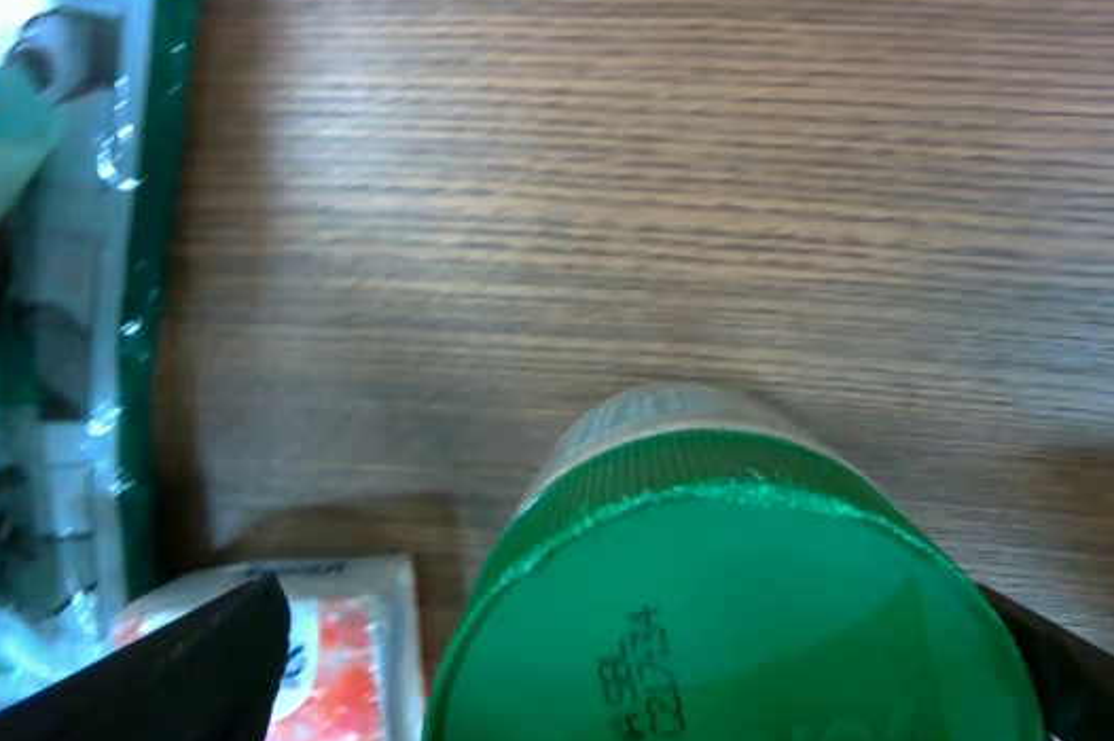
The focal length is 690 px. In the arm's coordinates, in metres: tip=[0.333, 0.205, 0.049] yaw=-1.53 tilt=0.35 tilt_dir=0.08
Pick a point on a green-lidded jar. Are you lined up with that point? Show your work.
Green-lidded jar: pixel (719, 606)
Going straight down, the gripper lands at: (614, 617)
Error right in the image ≈ 0.011 m
Error up in the image ≈ 0.013 m
Image right, in the arm's axes = (cos(yaw), sin(yaw)) = (cos(-1.53), sin(-1.53)) = (0.041, -0.999)
Image up, in the arm's axes = (-sin(yaw), cos(yaw)) = (0.999, 0.041)
Move = error right * image right + error up * image up = 0.011 * (0.041, -0.999) + 0.013 * (0.999, 0.041) = (0.013, -0.010) m
Target = tip + move = (0.333, 0.205) + (0.013, -0.010) = (0.346, 0.195) m
Length of the move = sqrt(0.013^2 + (-0.010)^2) = 0.016 m
Lined up (within 0.02 m)? 0.016 < 0.02, so yes
